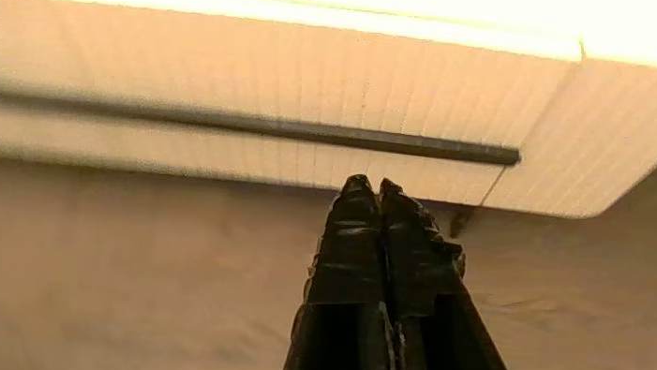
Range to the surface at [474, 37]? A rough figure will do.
511 mm
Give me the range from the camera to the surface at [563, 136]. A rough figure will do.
621 mm
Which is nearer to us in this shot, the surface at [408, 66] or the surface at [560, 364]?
The surface at [408, 66]
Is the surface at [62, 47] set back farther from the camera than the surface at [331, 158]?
No
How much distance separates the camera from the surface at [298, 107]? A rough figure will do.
612 mm
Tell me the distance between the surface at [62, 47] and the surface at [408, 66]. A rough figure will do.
316 mm
